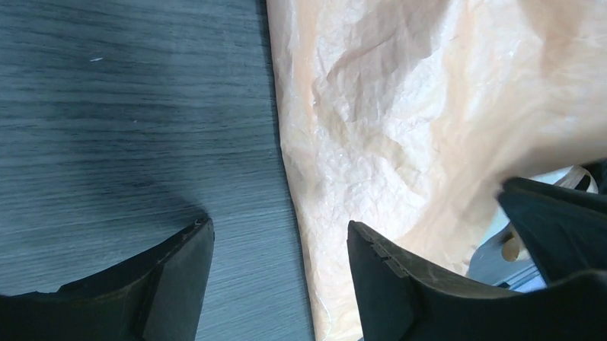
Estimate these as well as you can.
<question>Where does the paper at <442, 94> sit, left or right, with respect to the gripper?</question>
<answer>right</answer>
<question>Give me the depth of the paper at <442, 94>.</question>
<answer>17.2 cm</answer>
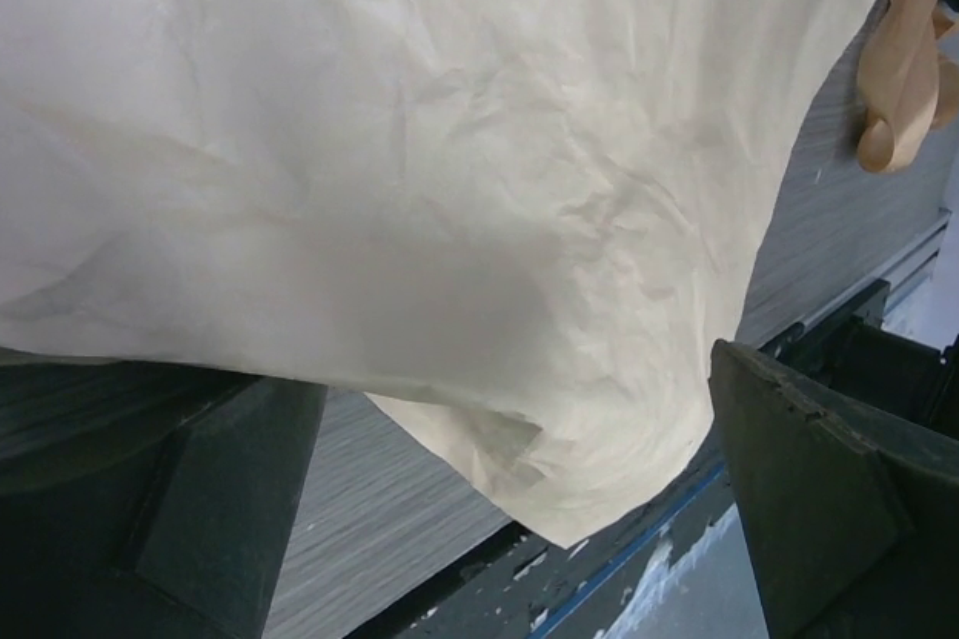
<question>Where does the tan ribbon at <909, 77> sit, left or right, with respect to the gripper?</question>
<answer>right</answer>
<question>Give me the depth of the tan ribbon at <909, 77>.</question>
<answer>34.4 cm</answer>
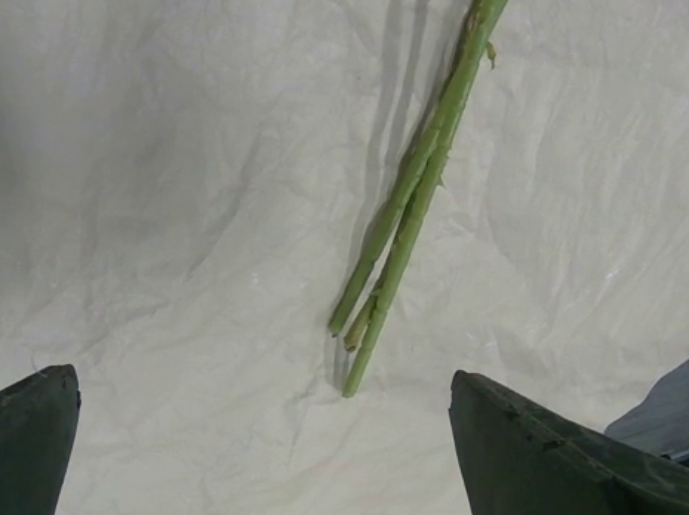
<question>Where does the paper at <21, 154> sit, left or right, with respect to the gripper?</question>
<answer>left</answer>
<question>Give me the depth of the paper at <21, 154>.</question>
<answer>15.7 cm</answer>
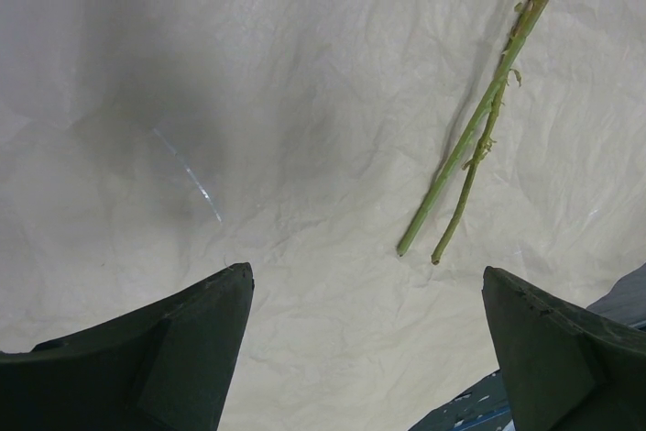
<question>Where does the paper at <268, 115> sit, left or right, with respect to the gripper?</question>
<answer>left</answer>
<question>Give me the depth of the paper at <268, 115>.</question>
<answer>16.4 cm</answer>
